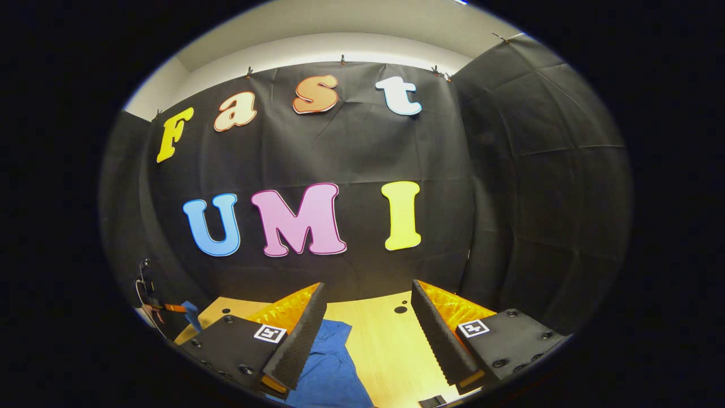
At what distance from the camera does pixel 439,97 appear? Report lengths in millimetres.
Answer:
It's roughly 737 mm from the lens.
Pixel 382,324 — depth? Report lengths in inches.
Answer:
I'd estimate 22.6 in.
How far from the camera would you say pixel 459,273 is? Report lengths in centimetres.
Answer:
It's about 85.0 cm away.
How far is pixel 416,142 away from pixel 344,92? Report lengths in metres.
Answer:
roughly 0.423 m
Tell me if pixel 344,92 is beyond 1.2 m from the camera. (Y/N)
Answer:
N
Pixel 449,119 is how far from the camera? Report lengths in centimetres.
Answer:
Somewhere near 76.1 cm.
